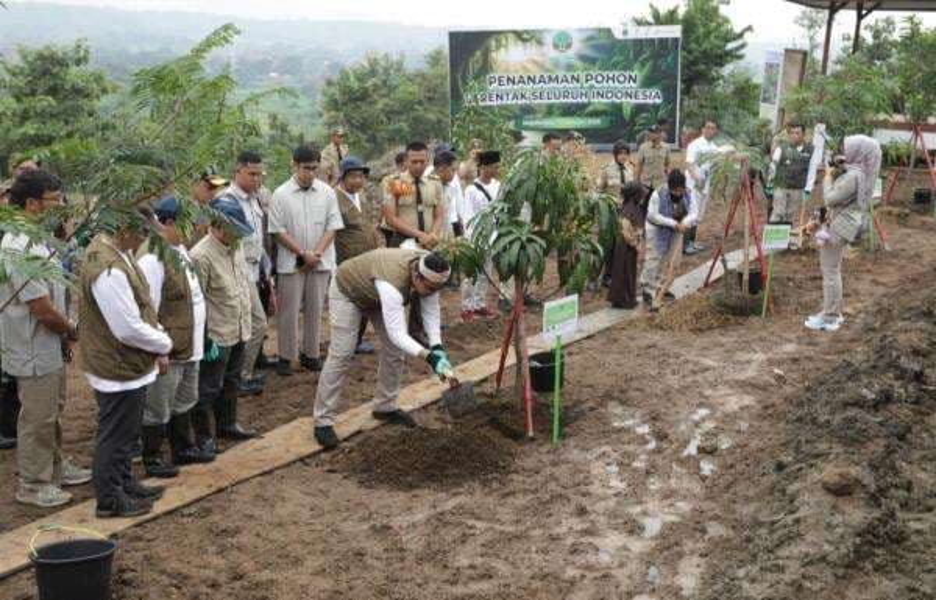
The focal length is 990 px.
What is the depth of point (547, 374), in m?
7.562
